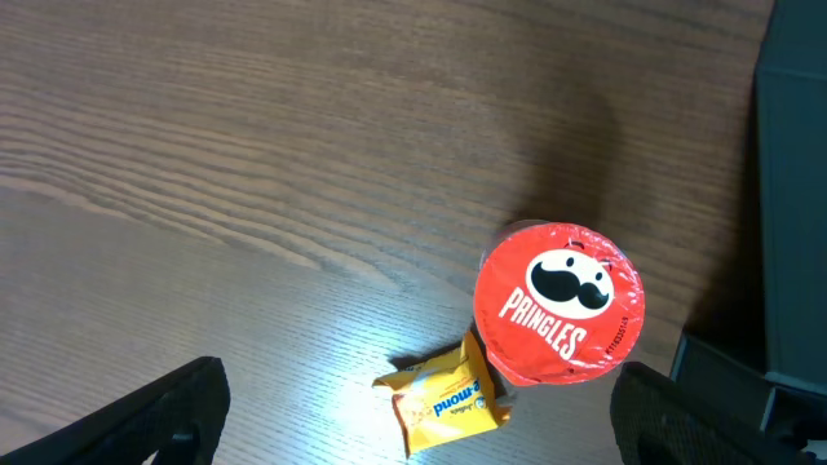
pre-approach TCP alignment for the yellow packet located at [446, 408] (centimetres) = right by 1.9 and down by 14.2
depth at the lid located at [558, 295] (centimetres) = 18.1
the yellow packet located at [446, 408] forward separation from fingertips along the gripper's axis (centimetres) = 11.6
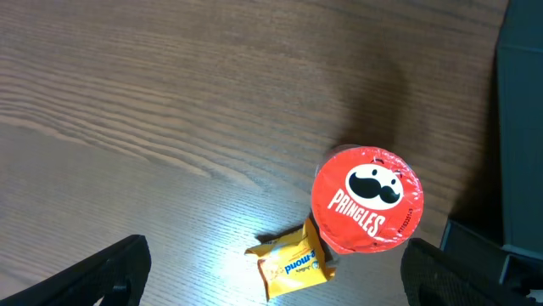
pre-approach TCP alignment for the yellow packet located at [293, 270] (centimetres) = right by 1.9 and down by 14.4
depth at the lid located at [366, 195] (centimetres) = 18.1
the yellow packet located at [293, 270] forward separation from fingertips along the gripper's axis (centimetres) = 11.6
